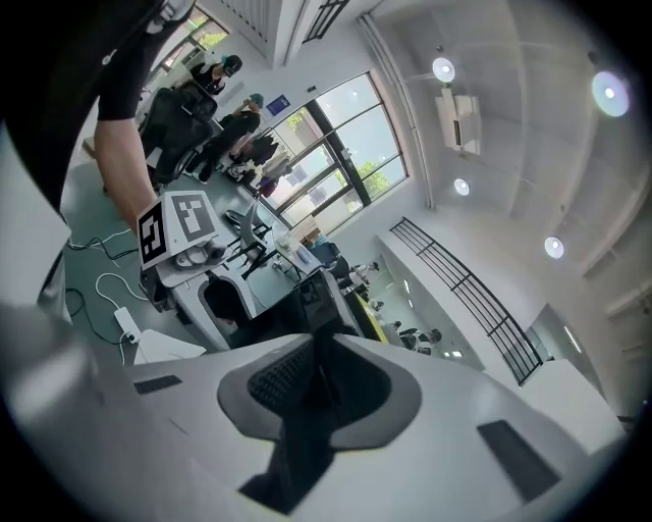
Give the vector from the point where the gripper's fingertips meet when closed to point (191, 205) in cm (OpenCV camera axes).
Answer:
(-17.7, -12.8, 6.0)

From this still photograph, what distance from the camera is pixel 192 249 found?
16.0 centimetres

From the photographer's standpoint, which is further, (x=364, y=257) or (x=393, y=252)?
(x=364, y=257)

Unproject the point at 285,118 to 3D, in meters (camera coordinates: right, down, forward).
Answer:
(-0.911, -3.307, 2.809)

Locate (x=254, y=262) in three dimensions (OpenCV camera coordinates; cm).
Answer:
(-72.3, 2.9, 150.0)

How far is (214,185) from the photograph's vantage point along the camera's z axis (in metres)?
2.464

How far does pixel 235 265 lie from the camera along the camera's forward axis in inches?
68.90

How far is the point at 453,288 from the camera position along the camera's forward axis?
11.606 feet

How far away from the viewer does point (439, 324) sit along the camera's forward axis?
404.0 centimetres

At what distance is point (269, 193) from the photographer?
3.738m

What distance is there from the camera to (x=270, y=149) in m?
2.940

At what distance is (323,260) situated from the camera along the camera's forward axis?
11.463ft

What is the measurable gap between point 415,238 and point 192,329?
19.726 ft

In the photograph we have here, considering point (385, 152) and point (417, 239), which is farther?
point (417, 239)

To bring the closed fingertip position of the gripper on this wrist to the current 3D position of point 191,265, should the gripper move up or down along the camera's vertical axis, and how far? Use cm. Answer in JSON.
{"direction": "up", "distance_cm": 4.6}

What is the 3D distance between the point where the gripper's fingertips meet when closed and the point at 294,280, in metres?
3.132

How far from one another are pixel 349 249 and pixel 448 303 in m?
3.749

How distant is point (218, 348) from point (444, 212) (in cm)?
671.0

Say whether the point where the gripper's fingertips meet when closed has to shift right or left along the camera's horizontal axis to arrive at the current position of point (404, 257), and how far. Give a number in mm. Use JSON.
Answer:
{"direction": "right", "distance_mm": 2721}

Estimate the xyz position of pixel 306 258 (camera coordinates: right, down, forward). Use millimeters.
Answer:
(-232, -16, 1918)

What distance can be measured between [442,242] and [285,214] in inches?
204.43

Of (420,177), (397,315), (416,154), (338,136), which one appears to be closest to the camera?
(338,136)

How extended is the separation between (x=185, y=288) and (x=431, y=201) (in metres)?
6.724

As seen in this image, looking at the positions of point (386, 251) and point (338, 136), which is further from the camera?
point (386, 251)

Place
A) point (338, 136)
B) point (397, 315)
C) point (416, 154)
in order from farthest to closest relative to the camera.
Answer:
point (397, 315) → point (416, 154) → point (338, 136)

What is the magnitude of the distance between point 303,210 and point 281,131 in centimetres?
234.7

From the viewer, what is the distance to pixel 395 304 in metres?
6.133
